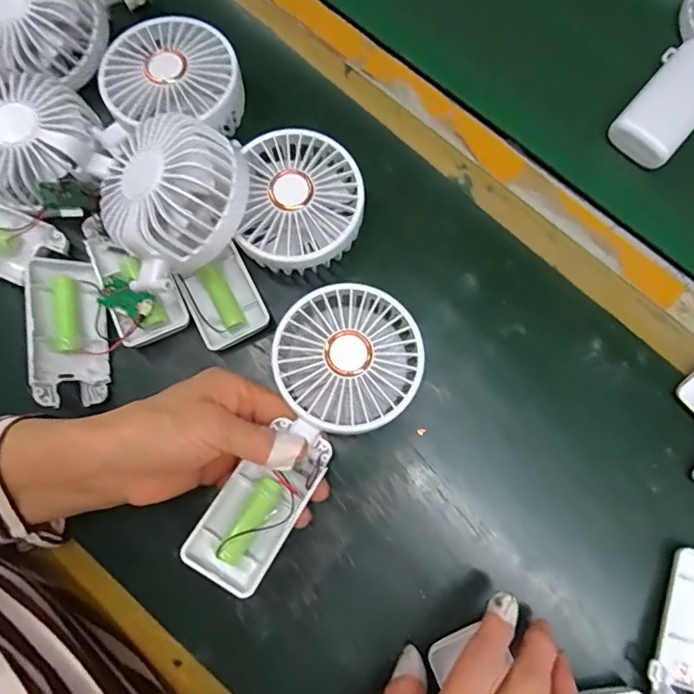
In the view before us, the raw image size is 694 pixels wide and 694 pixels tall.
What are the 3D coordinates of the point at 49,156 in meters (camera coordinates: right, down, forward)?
(-0.189, -0.122, 0.338)

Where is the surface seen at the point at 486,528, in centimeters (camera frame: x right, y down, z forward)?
(8.8, 11.4, 32.3)

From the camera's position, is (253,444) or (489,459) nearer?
(253,444)

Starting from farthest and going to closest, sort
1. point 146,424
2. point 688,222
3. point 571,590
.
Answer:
point 688,222
point 571,590
point 146,424

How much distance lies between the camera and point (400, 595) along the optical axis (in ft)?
1.04

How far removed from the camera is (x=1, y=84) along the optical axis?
0.34 meters

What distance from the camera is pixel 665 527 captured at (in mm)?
318

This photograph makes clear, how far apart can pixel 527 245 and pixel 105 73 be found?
0.29 meters

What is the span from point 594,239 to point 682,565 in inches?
8.35

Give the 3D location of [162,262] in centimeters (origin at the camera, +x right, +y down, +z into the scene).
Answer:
(-10.4, -4.8, 29.8)

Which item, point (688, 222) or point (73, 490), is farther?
point (688, 222)

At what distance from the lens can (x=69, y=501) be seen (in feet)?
0.92

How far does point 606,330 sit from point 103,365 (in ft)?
1.09

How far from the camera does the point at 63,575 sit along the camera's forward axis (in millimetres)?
308

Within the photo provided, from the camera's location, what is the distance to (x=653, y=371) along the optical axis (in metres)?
0.33

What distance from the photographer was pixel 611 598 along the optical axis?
1.031 ft

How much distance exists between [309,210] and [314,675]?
28.0cm

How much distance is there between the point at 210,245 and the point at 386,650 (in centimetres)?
26.1

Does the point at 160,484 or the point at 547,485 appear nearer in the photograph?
the point at 160,484

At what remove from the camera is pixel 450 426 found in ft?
1.09

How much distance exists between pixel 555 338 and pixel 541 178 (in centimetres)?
11.2

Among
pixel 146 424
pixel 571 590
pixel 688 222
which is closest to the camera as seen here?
pixel 146 424

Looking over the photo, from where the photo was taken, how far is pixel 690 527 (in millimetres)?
316
